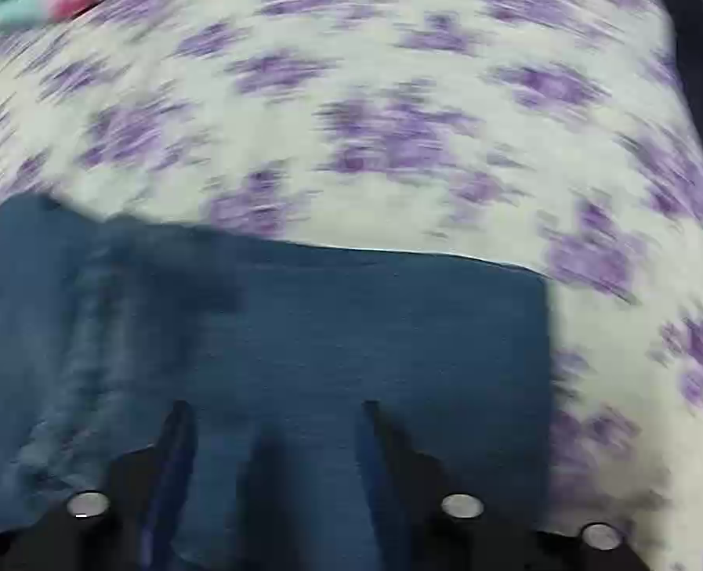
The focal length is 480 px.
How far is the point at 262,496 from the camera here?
137 millimetres

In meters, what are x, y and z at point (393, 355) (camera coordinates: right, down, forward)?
(0.014, 0.023, 0.155)

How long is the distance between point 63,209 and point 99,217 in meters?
0.020

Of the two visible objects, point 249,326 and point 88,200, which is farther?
point 88,200

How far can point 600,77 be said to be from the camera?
245 mm

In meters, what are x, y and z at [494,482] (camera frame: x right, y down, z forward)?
(0.046, 0.060, 0.135)

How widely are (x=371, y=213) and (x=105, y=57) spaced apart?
24.9 cm

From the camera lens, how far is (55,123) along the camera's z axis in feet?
0.888

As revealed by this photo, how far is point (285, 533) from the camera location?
0.132m

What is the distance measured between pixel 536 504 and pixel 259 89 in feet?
0.817

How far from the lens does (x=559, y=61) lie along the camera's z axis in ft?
0.830

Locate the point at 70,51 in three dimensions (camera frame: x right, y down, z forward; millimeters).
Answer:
(-221, -195, 309)

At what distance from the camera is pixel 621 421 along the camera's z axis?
15.8cm

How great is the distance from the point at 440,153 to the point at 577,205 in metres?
0.070

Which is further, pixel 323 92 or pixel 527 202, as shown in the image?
pixel 323 92

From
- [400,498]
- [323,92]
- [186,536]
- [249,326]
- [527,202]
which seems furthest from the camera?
[323,92]

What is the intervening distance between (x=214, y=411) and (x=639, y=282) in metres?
0.179

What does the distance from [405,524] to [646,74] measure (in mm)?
306

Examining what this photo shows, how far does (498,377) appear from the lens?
0.492 feet

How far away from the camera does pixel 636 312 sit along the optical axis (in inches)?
6.96

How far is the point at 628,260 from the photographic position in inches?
7.41

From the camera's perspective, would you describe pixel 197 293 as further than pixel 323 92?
No

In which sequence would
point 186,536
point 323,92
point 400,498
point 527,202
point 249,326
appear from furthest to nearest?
point 323,92 > point 527,202 > point 249,326 > point 186,536 > point 400,498
